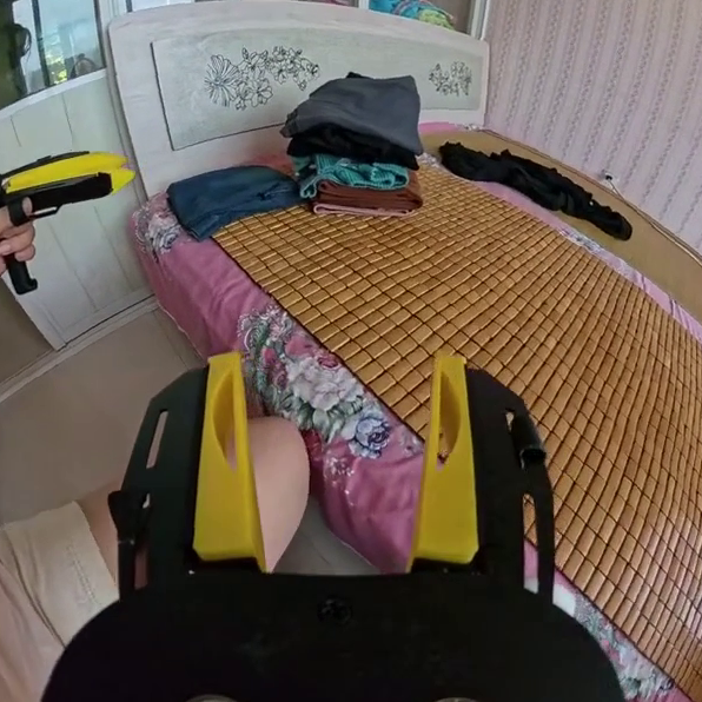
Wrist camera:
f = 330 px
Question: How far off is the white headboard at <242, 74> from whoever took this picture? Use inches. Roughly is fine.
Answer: 27 inches

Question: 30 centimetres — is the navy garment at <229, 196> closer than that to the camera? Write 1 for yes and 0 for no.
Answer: 0

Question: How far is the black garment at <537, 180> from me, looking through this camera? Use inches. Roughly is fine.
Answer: 36 inches

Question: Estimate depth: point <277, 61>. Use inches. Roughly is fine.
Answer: 28 inches

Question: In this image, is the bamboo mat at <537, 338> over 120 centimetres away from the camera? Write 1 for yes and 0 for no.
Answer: 0

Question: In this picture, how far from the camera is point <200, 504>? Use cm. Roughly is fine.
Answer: 6 centimetres

